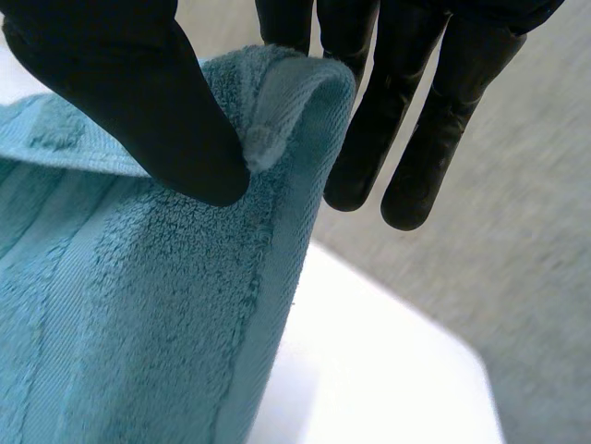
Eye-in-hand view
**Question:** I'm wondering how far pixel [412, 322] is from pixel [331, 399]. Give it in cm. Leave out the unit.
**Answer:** 27.7

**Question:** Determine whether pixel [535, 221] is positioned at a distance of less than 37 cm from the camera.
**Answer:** No.

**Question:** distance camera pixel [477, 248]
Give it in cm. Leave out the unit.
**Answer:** 63.6

